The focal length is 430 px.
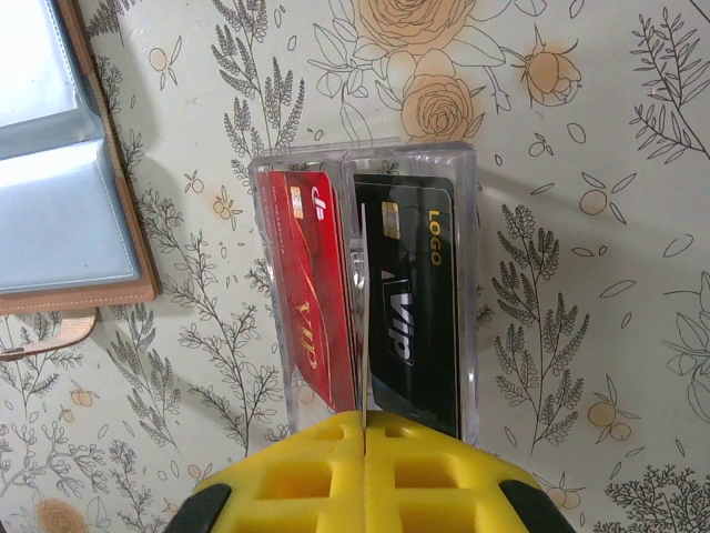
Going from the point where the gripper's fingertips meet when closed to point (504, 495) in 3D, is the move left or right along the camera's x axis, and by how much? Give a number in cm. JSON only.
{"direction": "right", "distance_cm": 1.9}

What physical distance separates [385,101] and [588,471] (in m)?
0.179

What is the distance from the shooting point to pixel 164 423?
233 millimetres

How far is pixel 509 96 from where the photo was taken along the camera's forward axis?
152mm

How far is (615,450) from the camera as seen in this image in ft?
0.600

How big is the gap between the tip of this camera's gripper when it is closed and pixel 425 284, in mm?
45

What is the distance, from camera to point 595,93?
146 millimetres

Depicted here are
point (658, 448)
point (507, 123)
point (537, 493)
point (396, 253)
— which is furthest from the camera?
point (658, 448)

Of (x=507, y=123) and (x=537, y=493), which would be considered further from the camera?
(x=507, y=123)

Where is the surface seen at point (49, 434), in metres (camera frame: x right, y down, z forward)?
(-0.185, 0.101, 0.256)

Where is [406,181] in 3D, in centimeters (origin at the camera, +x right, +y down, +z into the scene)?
(1.3, -2.3, 11.7)

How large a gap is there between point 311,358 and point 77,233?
12.5cm

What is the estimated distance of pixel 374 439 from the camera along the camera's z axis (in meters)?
0.076

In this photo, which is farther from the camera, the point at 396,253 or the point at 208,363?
the point at 208,363

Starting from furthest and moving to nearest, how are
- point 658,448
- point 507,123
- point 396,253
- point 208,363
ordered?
point 208,363, point 658,448, point 507,123, point 396,253

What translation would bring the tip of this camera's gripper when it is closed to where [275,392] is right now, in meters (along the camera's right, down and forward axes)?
(-0.042, 0.026, 0.118)

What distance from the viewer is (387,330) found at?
0.140 m

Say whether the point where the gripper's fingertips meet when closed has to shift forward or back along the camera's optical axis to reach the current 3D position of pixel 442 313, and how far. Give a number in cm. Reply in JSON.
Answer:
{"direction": "forward", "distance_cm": 2.7}

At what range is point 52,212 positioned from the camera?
19.5 centimetres

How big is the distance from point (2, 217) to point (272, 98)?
0.145 m

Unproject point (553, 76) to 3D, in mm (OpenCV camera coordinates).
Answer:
(67, -65, 147)

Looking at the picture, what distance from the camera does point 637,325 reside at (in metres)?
0.166

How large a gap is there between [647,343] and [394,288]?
0.361 feet

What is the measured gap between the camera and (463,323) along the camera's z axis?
4.59 inches

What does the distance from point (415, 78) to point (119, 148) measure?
132 millimetres

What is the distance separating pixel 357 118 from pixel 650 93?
100mm

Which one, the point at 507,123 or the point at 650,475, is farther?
the point at 650,475
